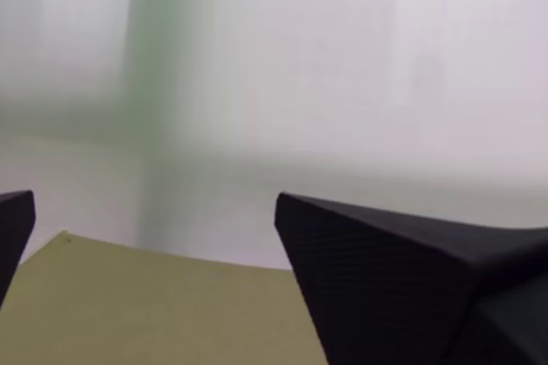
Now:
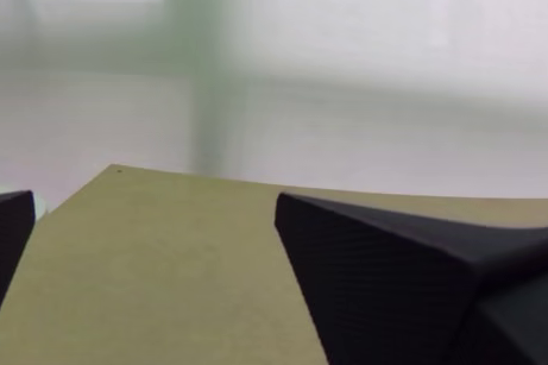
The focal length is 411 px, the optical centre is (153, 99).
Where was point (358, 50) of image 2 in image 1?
[307, 135]
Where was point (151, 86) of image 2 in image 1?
[103, 159]
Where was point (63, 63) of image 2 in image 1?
[19, 129]
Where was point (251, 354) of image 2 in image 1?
out of view
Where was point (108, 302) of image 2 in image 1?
out of view
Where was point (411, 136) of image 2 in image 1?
hidden
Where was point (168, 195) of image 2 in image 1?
[112, 269]
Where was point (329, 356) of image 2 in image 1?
on the gripper
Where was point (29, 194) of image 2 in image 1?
on the gripper
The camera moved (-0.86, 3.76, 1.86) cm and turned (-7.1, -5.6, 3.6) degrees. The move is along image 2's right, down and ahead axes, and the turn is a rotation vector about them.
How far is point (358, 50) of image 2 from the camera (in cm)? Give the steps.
Match in image 1: (307, 135)
Lens distortion: too large to triangulate
Depth by eye ≈ 53.7 cm
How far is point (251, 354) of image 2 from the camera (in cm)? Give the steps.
Match in image 1: out of view, so can't triangulate
Depth by eye ≈ 23.6 cm
